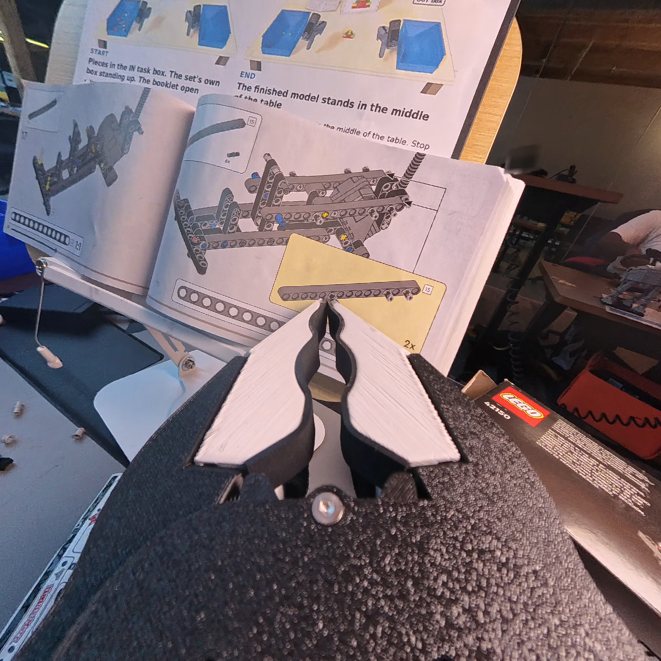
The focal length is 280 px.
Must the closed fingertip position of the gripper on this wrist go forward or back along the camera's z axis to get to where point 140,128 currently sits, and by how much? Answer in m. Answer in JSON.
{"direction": "forward", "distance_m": 0.022}

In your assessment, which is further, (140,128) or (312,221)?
(140,128)

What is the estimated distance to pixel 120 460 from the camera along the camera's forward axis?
258 millimetres

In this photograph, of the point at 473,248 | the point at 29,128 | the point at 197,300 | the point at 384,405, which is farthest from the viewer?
the point at 29,128

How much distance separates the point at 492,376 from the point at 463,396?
187.7cm

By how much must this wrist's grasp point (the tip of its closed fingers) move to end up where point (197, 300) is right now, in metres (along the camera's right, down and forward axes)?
(-0.077, -0.003, 0.009)

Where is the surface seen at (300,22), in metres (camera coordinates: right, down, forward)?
(-0.017, -0.178, 0.160)

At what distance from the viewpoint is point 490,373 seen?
5.578 ft

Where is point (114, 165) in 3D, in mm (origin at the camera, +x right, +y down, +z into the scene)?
(-141, -108, 181)

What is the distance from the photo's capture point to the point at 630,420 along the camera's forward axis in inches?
50.39

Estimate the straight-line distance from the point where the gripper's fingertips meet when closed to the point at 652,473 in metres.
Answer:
1.960

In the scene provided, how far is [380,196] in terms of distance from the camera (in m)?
0.144

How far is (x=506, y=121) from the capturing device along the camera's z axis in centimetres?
255.7

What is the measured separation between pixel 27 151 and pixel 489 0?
1.122 ft

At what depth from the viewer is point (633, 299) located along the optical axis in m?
1.118

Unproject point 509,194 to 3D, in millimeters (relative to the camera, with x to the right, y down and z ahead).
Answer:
(86, -66, 133)

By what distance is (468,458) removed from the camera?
0.065 metres

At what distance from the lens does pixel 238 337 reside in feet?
0.526

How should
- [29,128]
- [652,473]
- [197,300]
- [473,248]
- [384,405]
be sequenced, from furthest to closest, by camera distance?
[652,473], [29,128], [197,300], [473,248], [384,405]

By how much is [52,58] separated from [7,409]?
320 mm

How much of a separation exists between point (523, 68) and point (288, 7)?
3.675 metres

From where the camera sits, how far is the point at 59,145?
21.1 cm

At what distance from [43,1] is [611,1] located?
670.9cm

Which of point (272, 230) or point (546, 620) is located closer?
point (546, 620)

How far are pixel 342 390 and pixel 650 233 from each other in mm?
2101

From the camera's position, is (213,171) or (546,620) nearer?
(546,620)

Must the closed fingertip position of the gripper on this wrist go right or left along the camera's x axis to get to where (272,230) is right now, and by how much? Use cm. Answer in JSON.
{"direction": "left", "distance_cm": 3.2}
